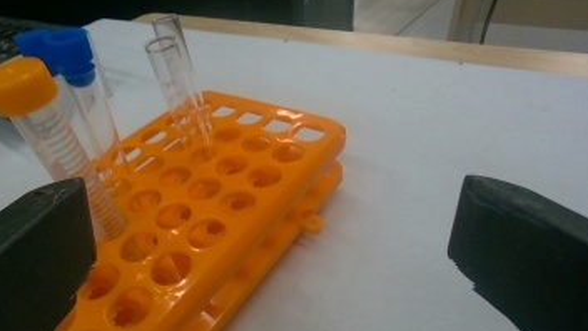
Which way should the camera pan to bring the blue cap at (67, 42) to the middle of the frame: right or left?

Left.

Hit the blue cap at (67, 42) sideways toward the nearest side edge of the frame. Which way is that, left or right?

Left.

